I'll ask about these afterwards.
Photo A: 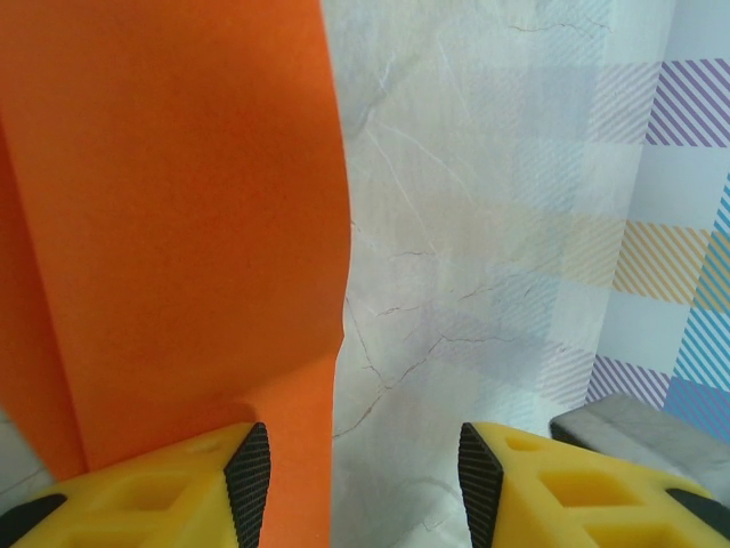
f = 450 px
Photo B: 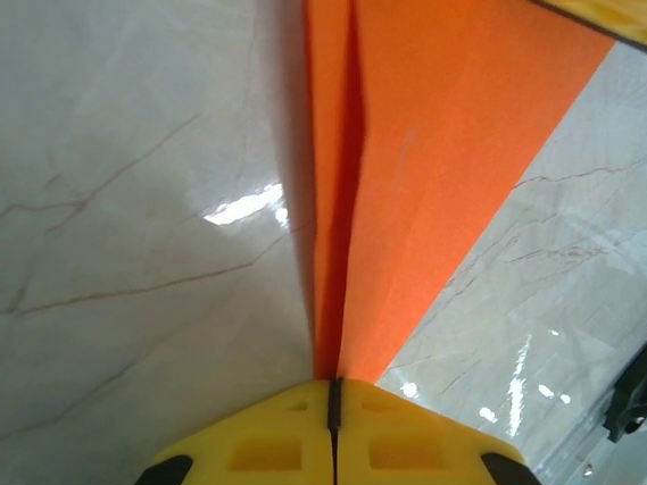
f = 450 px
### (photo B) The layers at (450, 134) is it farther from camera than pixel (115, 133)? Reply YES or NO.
YES

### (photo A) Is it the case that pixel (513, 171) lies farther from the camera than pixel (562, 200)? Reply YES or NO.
NO

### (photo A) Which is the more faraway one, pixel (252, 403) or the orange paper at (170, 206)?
pixel (252, 403)

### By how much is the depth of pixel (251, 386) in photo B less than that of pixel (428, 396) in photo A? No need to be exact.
9 centimeters

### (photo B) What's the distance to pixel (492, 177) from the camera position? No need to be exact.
~10 centimeters

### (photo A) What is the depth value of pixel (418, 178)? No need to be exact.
~13 centimeters

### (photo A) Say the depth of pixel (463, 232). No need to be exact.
~16 centimeters

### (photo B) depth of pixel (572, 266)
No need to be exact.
~15 centimeters

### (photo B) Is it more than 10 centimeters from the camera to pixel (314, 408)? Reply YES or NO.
NO

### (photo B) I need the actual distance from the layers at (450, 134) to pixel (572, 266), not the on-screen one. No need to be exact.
~10 centimeters

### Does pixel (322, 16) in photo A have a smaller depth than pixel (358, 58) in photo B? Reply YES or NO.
NO

